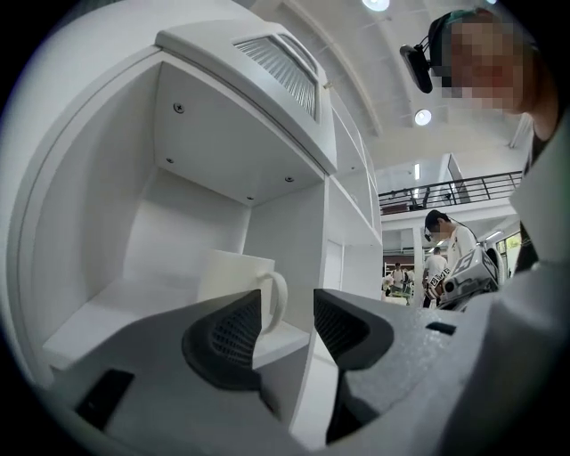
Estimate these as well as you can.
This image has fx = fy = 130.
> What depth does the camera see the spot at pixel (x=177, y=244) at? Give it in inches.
9.4 inches
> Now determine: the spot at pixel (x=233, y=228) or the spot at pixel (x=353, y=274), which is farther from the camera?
the spot at pixel (x=353, y=274)
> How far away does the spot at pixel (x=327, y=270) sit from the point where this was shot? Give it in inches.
25.9 inches
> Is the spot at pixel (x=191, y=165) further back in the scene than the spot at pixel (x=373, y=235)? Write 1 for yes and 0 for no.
0
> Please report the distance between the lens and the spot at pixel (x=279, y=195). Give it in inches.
10.9 inches
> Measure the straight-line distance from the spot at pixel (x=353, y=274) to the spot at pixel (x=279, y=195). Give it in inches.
28.6 inches
